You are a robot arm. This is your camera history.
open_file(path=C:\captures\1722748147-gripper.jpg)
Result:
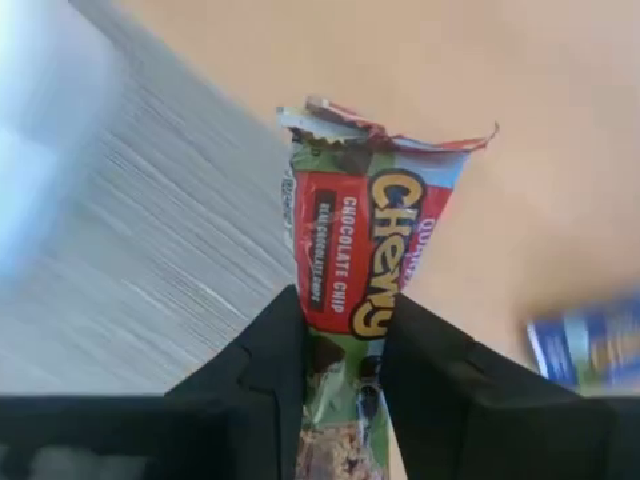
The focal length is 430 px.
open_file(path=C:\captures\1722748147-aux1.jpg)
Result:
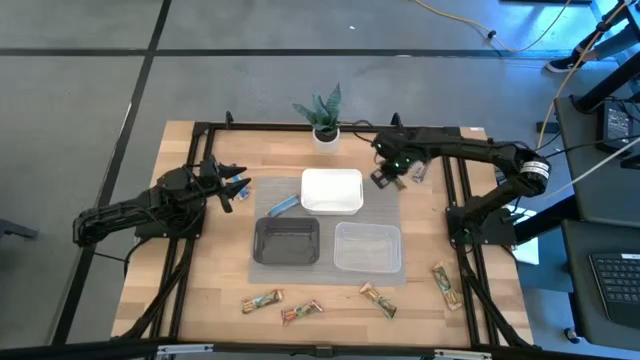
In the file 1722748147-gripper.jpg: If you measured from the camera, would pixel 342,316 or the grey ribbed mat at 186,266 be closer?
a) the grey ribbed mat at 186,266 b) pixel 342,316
b
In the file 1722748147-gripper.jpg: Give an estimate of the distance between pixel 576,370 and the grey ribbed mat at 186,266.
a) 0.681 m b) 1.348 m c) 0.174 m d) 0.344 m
c
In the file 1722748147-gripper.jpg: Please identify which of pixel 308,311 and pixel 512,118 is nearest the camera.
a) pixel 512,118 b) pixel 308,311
b
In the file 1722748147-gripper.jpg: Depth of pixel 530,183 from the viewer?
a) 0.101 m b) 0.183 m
b
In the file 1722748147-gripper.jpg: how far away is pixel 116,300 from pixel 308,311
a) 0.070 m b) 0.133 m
b
